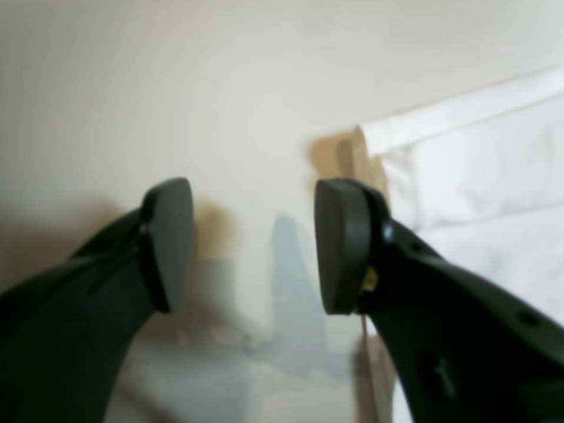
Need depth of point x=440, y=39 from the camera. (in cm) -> About 16.8 cm
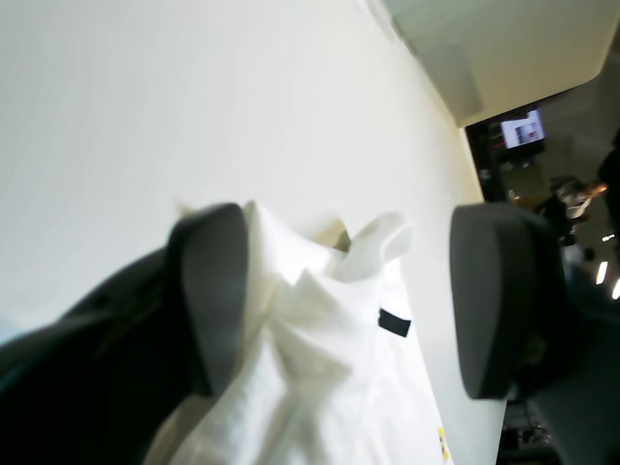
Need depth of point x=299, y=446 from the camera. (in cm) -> About 15.4 cm
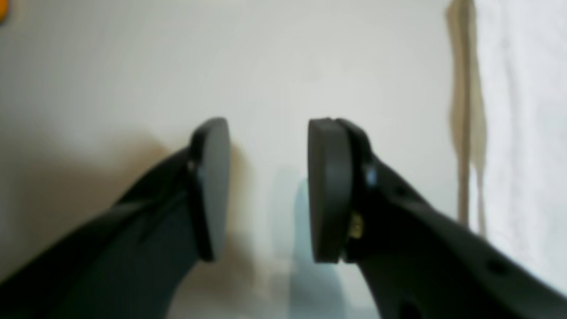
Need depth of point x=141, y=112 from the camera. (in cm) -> About 22.7 cm
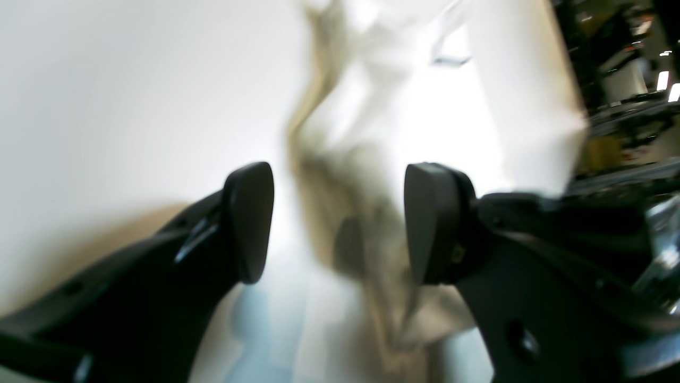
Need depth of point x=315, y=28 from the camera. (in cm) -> About 20.3 cm
